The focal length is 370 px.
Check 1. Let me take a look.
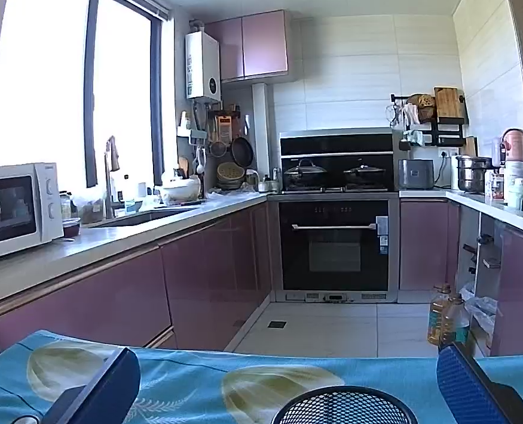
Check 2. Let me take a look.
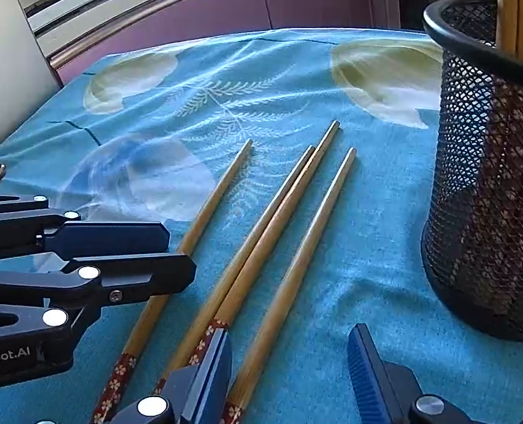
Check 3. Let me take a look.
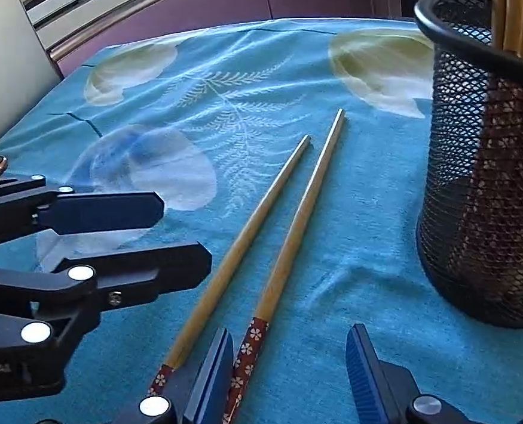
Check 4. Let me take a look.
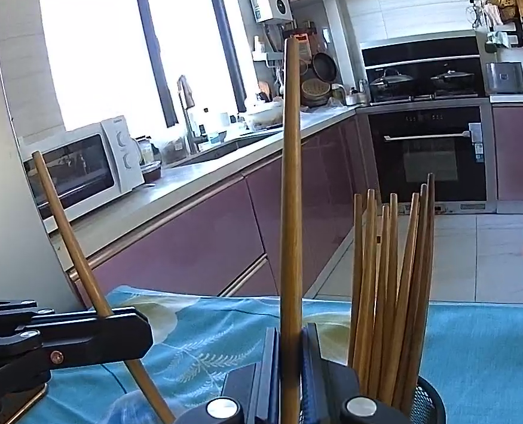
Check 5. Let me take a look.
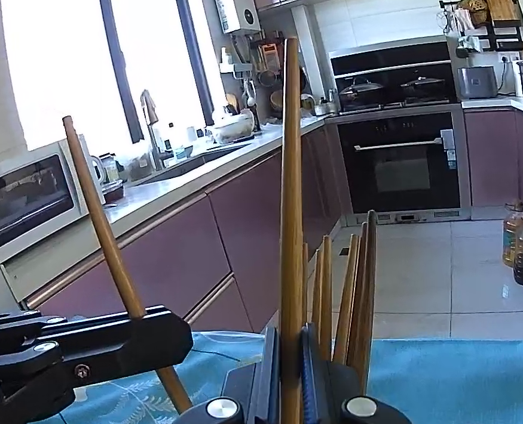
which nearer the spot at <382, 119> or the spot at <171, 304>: The spot at <171, 304>.
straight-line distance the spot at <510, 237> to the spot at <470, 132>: 77 centimetres.
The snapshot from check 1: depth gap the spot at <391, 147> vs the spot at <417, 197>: 42 centimetres.
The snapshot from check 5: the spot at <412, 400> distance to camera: 26 centimetres.
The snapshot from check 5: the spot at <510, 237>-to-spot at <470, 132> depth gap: 45 centimetres.
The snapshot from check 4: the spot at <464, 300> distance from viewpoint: 143 centimetres.
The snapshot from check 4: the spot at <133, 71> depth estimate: 170 centimetres.
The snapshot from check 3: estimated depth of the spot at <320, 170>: 18 centimetres.
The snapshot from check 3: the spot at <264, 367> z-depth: 12 centimetres.
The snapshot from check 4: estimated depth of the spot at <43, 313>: 14 centimetres.
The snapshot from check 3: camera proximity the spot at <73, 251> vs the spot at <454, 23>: The spot at <454, 23>.
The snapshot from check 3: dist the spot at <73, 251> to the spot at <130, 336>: 8 centimetres.
